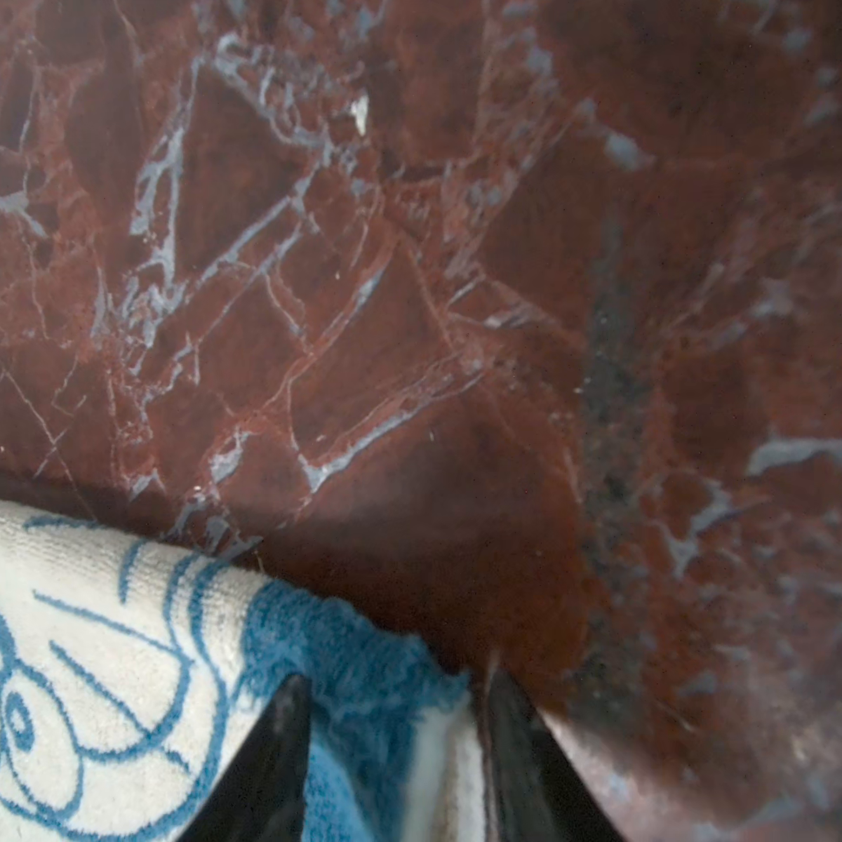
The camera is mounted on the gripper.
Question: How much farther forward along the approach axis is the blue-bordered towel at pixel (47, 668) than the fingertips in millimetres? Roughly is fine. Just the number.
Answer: 44

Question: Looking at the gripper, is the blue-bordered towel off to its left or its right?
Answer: left

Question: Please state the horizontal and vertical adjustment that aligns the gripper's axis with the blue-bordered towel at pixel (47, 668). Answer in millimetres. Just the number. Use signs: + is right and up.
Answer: (-111, -48)

